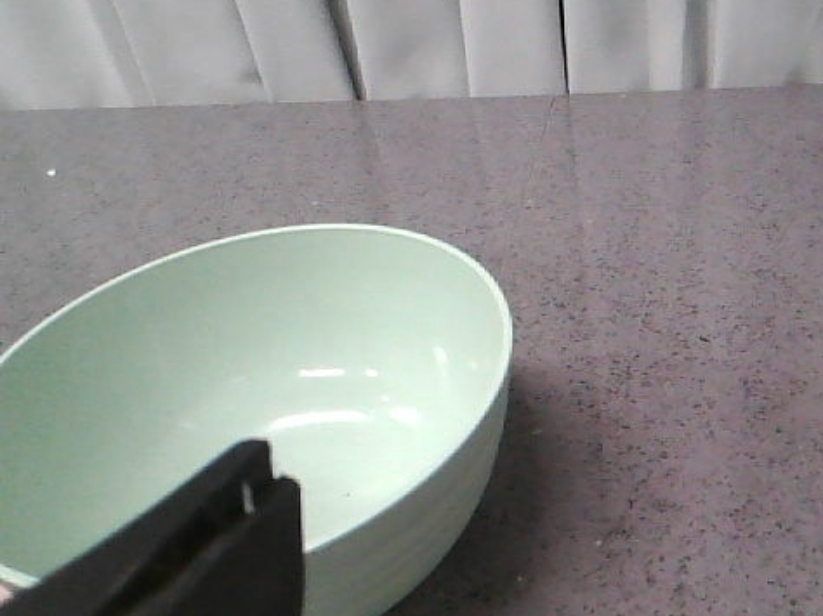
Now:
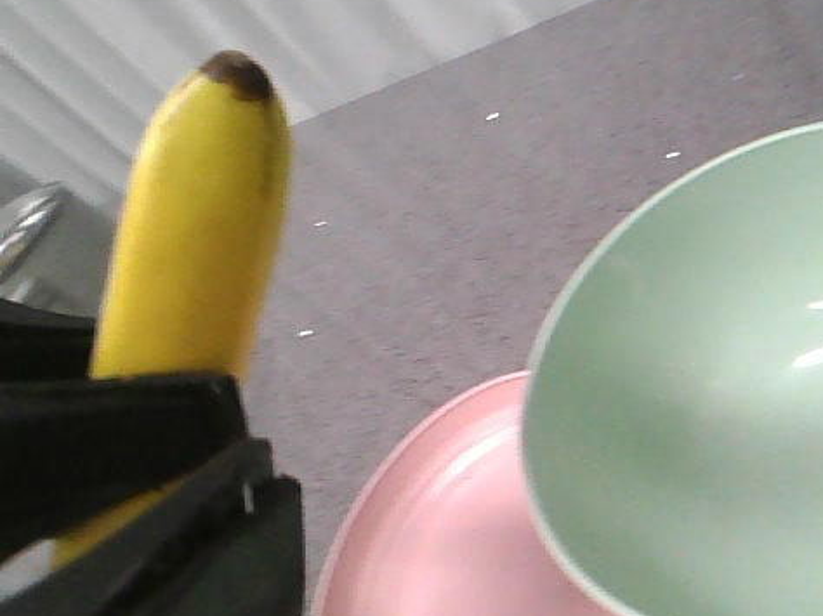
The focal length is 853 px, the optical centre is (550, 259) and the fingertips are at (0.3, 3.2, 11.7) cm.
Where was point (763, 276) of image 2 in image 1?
[269, 339]
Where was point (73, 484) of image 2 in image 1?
out of view
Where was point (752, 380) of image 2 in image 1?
[223, 427]
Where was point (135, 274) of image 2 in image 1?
out of view
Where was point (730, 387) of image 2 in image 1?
[200, 430]
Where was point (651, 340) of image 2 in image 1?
[140, 374]
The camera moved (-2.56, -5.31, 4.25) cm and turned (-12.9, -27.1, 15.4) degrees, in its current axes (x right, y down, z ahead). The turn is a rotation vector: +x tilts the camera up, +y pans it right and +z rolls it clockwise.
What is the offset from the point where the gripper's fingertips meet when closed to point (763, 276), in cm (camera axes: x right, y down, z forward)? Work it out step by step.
In image 1: (269, 339)
Lens distortion: small
With the camera's turn undone = (269, 339) rotated by (12.9, 27.1, -15.4) degrees = (684, 161)
Disparity in y = 161 − 276 = -115 px
Pixels from centre = 161 − 259 = -98 px
Depth = (focal length × move down − pixels from centre × move ahead) / disparity = (853 × (-5.31) − (-98) × 4.25) / (-115) = (-4529.43 − (-416.5)) / (-115) = -4112.93 / (-115) = 35.8 cm
Right of the camera = (x − centre x) × depth / focal length = (763 − 550) × 35.8 / 853 = 8.9 cm
Down from the camera = (y − centre y) × depth / focal length = (276 − 259) × 35.8 / 853 = 0.7 cm
Offset = (right, down, depth) − fingertips = (8.9, 0.7, 35.8) − (0.3, 3.2, 11.7) = (8.6, -2.5, 24.1) cm
Between the fingers? no
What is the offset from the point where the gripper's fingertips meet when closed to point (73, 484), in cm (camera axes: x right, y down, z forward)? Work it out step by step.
In image 1: out of view, so can't triangulate
Depth ≈ 17.2 cm
Right of the camera = (x − centre x) × depth / focal length = (73 − 550) × 17.2 / 853 = -9.6 cm
Down from the camera = (y − centre y) × depth / focal length = (484 − 259) × 17.2 / 853 = 4.5 cm
Offset = (right, down, depth) − fingertips = (-9.6, 4.5, 17.2) − (0.3, 3.2, 11.7) = (-9.9, 1.3, 5.5) cm
Between the fingers? no
